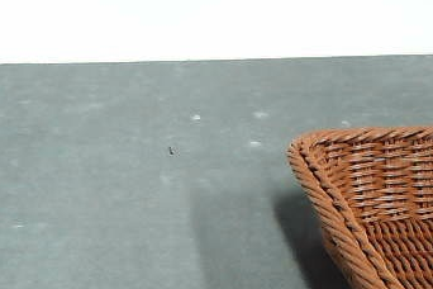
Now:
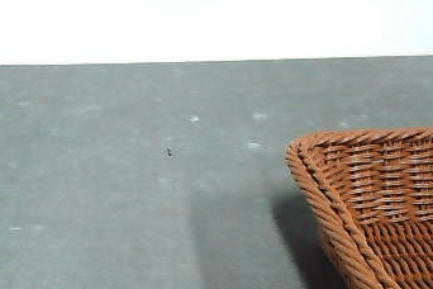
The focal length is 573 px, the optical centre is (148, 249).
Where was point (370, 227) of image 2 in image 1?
[371, 225]
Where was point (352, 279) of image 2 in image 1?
[354, 276]
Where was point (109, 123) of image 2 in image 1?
[111, 122]
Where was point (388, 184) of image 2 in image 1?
[389, 182]
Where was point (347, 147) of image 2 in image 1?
[349, 145]
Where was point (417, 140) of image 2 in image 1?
[418, 138]
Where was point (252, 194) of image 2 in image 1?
[254, 192]
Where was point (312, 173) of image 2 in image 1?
[313, 170]
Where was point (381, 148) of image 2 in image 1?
[383, 147]
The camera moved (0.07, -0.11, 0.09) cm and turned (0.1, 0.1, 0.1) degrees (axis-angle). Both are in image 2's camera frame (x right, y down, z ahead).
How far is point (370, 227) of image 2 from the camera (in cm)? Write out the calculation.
In image 1: (371, 225)
Lens distortion: small
With the camera's turn undone = (371, 225) rotated by (-0.1, -0.1, -0.1) degrees = (370, 226)
Shift in y = 226 - 227 = -1 px, too small to triangulate
Depth ≈ 38.4 cm
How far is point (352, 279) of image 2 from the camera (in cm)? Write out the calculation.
In image 1: (354, 276)
Lens distortion: small
With the camera's turn undone = (354, 276) rotated by (-0.1, -0.1, -0.1) degrees = (353, 277)
Shift in y = 277 - 279 = -2 px, too small to triangulate
Depth ≈ 25.4 cm
